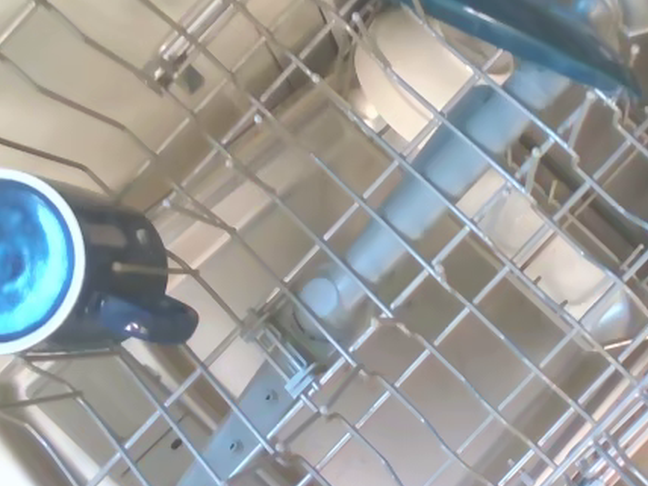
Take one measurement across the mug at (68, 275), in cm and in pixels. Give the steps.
Physical span ≈ 7.8 cm
Opposite edges: (68, 185), (68, 350)
Span in the image = 350 - 185 = 165 px
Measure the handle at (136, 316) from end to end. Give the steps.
Physical span ≈ 5.2 cm
Opposite edges: (98, 311), (198, 324)
Span in the image = sqrt((198 - 98)^2 + (324 - 311)^2) = 101 px
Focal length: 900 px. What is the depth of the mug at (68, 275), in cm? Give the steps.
Distance = focal length * physical span / span in the image = 900 * 7.8 / 165 = 42.5 cm
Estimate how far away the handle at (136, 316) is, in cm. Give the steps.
Distance = focal length * physical span / span in the image = 900 * 5.2 / 101 = 46.3 cm
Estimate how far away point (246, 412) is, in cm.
53.4
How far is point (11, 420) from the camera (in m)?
0.715
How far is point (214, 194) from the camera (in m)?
0.793
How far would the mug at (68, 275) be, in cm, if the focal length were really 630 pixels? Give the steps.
Distance = focal length * physical span / span in the image = 630 * 7.8 / 165 = 29.8 cm
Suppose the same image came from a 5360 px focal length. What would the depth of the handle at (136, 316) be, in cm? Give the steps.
Distance = focal length * physical span / span in the image = 5360 * 5.2 / 101 = 276.0 cm
